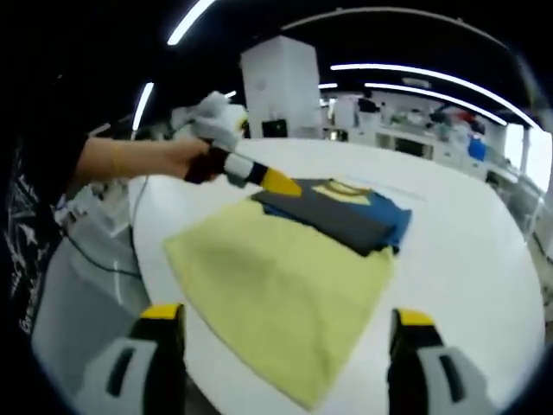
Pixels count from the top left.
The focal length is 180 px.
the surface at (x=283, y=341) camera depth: 0.161 m
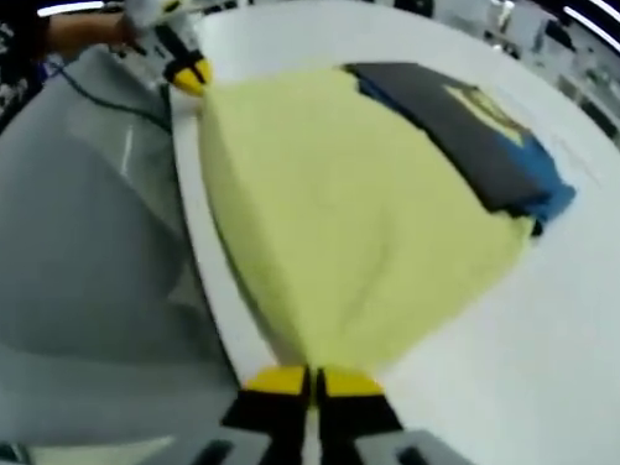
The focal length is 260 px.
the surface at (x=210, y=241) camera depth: 0.174 m
